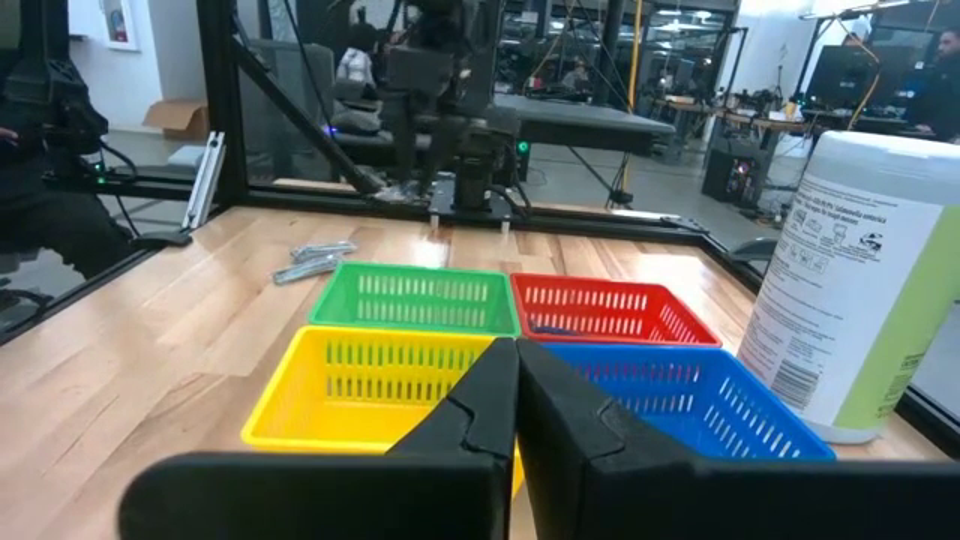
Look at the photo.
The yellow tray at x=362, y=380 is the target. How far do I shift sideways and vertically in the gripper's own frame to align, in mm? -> 91 left, then 135 down
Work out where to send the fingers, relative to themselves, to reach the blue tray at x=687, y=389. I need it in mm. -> 145 right, then 150 down, then 210 forward
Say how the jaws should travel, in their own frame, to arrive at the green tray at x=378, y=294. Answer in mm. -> 100 left, then 118 down, then 312 forward
